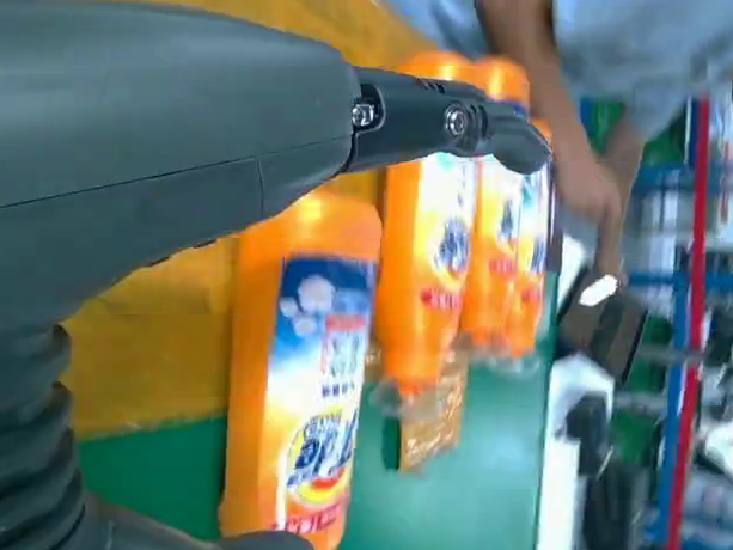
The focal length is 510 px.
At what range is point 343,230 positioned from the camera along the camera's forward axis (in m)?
0.318

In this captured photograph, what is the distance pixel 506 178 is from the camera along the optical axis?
0.498m

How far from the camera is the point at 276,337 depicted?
296mm

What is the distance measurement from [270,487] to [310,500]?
0.099 ft

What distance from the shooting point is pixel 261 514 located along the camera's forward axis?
29.4cm

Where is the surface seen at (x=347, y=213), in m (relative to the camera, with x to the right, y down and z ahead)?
(-0.011, -0.038, 0.321)

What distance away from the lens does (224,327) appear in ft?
1.073

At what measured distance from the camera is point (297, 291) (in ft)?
0.983

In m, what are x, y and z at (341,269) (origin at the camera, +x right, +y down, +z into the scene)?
(-0.015, -0.003, 0.318)

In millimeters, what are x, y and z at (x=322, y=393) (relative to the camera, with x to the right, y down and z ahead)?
(-26, 71, 311)

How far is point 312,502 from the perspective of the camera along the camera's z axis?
12.23 inches

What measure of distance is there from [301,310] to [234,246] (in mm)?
66

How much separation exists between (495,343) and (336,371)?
0.935 ft

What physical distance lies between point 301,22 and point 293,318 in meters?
0.210

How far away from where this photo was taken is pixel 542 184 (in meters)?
0.588

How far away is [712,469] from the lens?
87.84 inches
